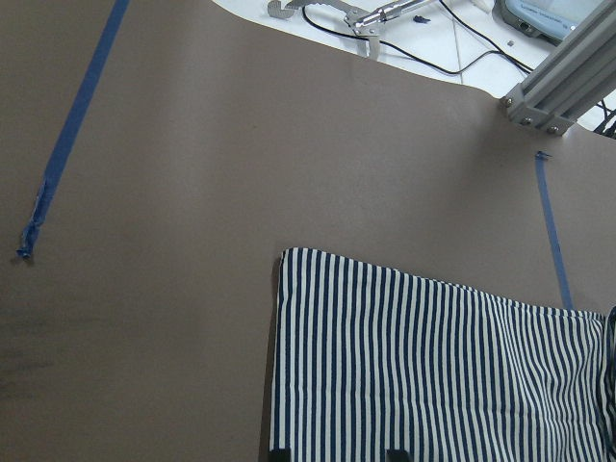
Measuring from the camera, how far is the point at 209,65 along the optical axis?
36.0 cm

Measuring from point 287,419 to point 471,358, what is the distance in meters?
0.141

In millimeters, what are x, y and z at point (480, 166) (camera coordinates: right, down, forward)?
(157, -62, 409)

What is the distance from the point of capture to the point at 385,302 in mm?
315

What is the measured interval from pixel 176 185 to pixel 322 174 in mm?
111

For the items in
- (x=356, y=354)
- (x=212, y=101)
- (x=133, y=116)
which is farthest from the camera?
(x=212, y=101)

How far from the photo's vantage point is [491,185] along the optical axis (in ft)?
1.320

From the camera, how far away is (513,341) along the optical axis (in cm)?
33.6

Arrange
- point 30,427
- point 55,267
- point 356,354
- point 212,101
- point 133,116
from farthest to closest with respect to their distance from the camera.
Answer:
point 212,101 → point 133,116 → point 356,354 → point 55,267 → point 30,427

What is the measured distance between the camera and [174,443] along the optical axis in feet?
0.787

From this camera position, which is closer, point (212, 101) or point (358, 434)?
point (358, 434)

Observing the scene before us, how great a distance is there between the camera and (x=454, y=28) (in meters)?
0.684

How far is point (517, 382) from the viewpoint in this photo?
317 mm

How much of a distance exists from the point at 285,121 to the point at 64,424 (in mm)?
254

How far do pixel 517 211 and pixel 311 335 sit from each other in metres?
0.231

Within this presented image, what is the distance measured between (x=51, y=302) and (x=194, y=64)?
0.210m

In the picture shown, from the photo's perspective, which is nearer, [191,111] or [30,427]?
[30,427]

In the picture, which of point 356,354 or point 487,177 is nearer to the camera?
point 356,354

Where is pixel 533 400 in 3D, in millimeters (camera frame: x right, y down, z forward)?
(159, 118, 315)

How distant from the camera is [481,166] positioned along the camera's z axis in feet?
1.341

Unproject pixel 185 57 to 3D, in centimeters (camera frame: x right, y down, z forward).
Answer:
(-9.8, -14.0, 35.6)

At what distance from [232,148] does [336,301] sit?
13.6 cm

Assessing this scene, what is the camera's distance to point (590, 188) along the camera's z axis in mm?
446
